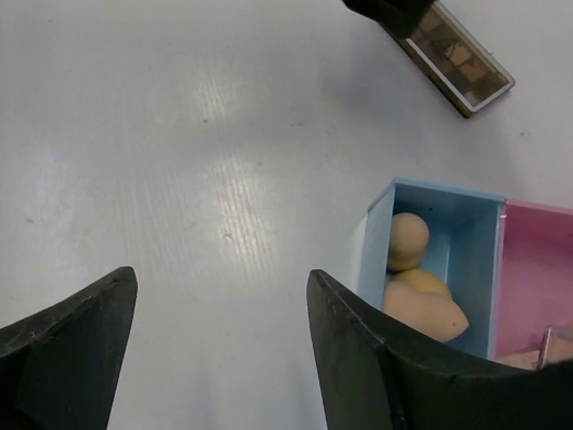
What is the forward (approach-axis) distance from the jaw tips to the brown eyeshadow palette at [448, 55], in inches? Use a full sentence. Along the gripper's pointing direction, the brown eyeshadow palette at [448, 55] lies ahead of the fingertips by 11.3 inches.
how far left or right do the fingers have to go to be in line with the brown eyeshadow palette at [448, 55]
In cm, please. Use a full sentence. The lateral shift required before the jaws line up with the brown eyeshadow palette at [448, 55] is 19.7 centimeters to the right.
